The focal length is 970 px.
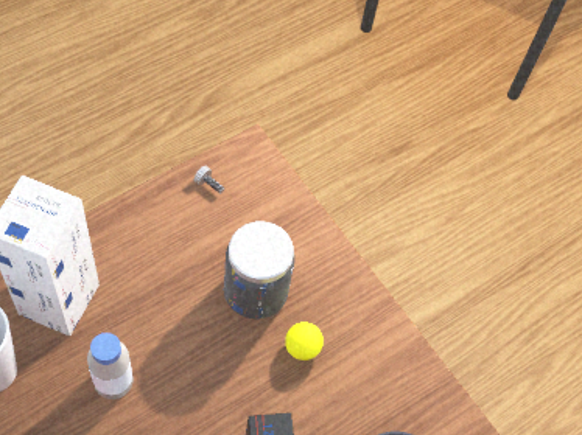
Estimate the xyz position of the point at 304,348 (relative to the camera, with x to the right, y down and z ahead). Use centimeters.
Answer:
(1.5, 14.6, 106.7)

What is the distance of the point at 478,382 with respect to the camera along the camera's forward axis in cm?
190.7

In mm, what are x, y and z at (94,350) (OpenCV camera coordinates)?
(-198, 134, 974)

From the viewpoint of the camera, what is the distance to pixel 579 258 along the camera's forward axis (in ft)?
6.78

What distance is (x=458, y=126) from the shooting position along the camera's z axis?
220.6cm

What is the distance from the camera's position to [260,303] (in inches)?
42.33

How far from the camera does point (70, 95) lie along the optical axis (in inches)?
84.77

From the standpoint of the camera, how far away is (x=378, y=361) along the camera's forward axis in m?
1.11

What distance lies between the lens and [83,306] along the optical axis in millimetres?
1094

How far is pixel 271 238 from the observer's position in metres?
1.05

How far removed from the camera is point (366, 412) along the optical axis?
42.34 inches
